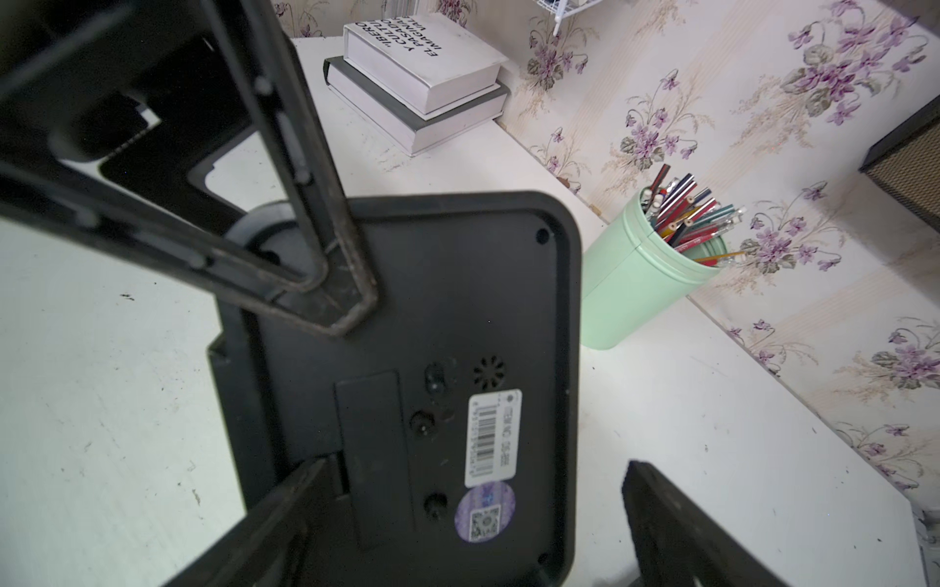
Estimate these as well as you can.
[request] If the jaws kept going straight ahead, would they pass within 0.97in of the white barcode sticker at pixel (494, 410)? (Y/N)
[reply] Y
